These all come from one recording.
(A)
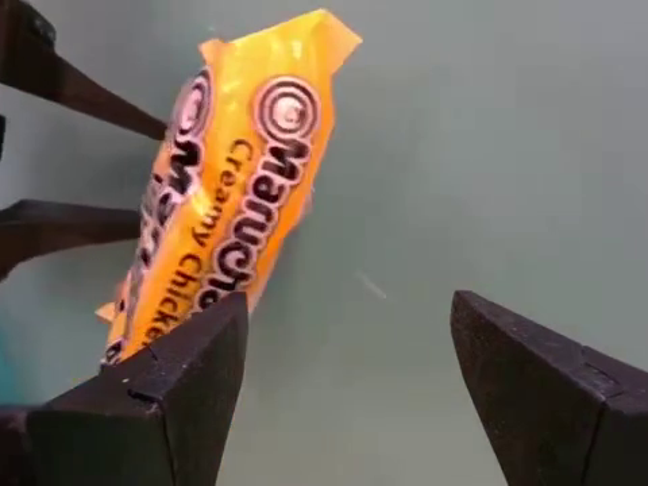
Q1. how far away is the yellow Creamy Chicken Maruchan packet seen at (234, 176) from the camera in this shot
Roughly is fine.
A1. Around 11 cm.

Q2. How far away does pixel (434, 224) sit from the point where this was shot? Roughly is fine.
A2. Around 17 cm.

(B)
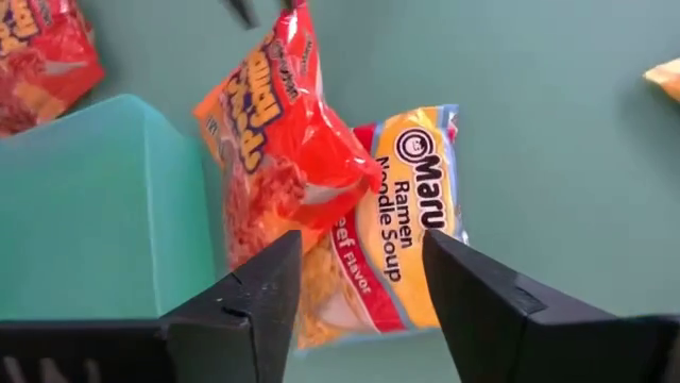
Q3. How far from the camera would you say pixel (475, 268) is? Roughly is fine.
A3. Around 8 cm.

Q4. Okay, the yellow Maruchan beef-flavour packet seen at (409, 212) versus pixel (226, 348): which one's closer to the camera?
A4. Pixel (226, 348).

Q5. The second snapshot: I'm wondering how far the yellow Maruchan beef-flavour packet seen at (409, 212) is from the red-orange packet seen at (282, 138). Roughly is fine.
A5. Around 8 cm.

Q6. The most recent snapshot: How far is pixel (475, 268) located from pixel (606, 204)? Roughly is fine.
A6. Around 17 cm.

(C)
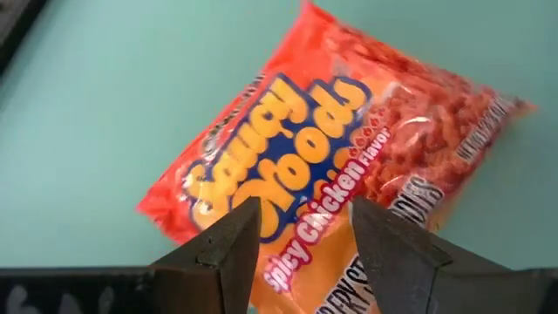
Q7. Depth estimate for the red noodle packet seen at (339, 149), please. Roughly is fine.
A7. Around 12 cm.

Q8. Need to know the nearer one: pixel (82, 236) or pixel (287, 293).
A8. Pixel (287, 293).

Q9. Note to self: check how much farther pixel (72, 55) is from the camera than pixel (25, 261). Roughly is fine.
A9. Around 6 cm.

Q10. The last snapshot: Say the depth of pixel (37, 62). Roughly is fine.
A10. Around 24 cm.

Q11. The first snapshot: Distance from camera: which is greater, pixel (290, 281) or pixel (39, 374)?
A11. Pixel (39, 374).

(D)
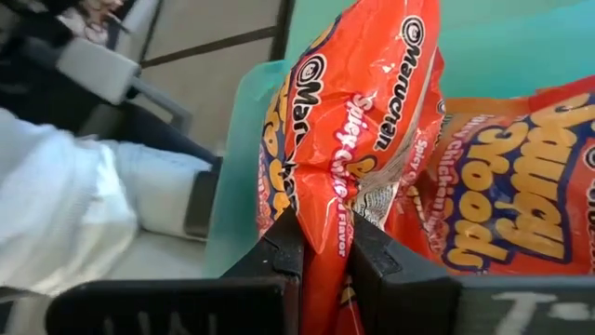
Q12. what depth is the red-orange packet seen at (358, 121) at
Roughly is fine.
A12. Around 9 cm.

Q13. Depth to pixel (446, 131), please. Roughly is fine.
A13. Around 16 cm.

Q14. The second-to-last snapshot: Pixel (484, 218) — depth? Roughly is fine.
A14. Around 12 cm.

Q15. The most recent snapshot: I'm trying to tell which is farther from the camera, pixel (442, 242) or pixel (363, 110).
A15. Pixel (442, 242).

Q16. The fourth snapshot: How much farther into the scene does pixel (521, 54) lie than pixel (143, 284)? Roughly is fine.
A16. Around 16 cm.

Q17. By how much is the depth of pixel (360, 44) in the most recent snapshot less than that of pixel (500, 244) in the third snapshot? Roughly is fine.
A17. 3 cm.

